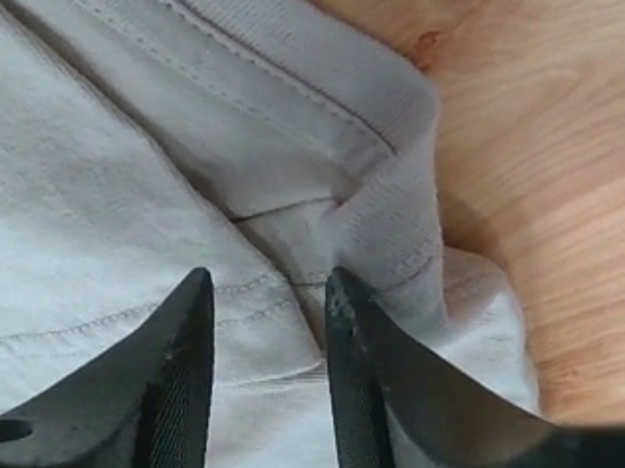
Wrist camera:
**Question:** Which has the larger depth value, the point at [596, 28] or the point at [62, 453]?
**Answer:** point at [596, 28]

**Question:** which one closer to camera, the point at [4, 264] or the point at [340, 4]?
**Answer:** point at [340, 4]

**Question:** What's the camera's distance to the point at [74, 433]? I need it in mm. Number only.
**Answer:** 74

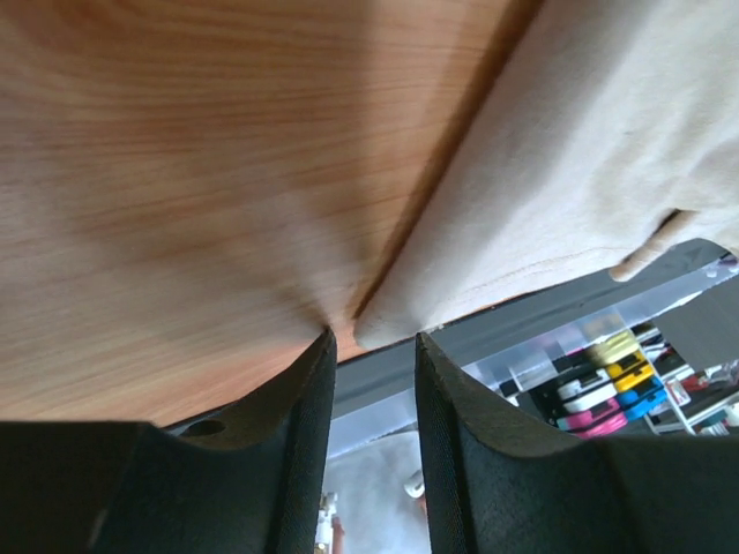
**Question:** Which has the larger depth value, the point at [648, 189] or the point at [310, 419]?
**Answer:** point at [648, 189]

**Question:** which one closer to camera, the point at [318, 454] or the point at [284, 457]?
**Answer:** point at [284, 457]

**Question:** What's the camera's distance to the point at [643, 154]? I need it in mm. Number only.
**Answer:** 106

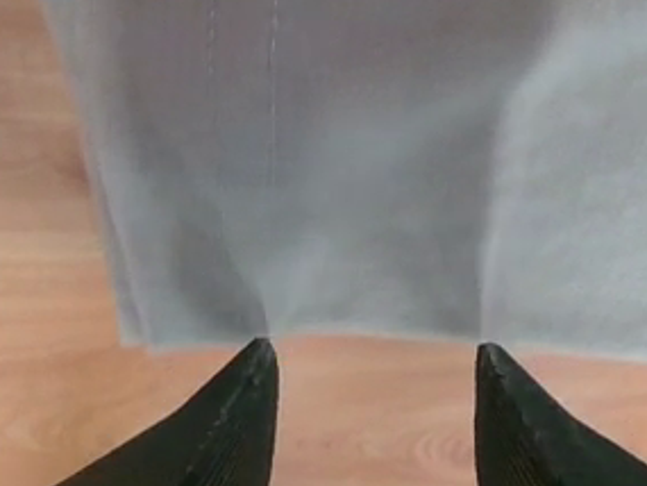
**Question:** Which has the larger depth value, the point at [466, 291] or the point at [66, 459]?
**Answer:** point at [66, 459]

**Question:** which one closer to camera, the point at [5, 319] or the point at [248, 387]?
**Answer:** point at [248, 387]

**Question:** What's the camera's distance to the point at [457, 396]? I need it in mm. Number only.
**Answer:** 183

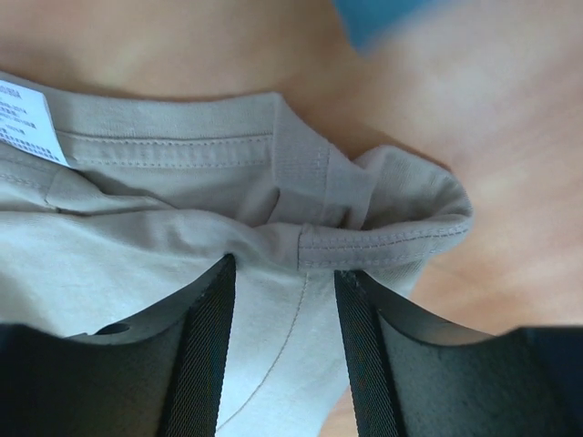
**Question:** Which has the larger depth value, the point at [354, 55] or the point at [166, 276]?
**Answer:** point at [166, 276]

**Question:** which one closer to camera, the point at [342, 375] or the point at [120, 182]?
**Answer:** point at [120, 182]

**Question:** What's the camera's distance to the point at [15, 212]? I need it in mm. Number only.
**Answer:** 149

